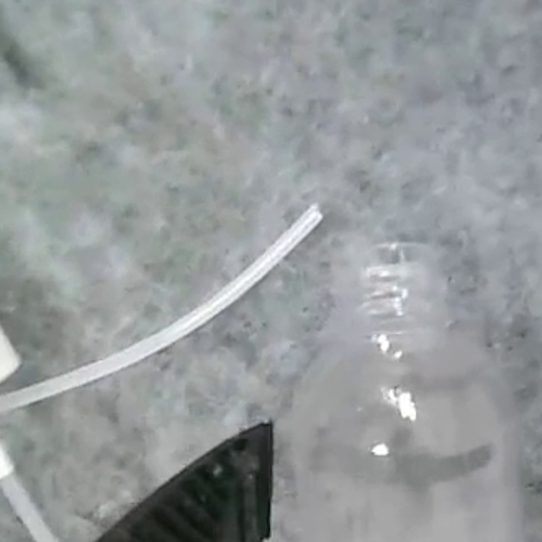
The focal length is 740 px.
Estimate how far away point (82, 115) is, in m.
0.134
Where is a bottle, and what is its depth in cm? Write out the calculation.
Pixel: (400, 428)
Edges: (300, 499), (520, 479)
Apparent size = √((520 - 300)² + (499 - 479)²) = 221 px
Actual size ≈ 5.1 cm
Depth = focal length × actual size / apparent size = 740 × 5.1 / 221 = 17.1 cm
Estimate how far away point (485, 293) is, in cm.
15.6
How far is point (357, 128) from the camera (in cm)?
14.1
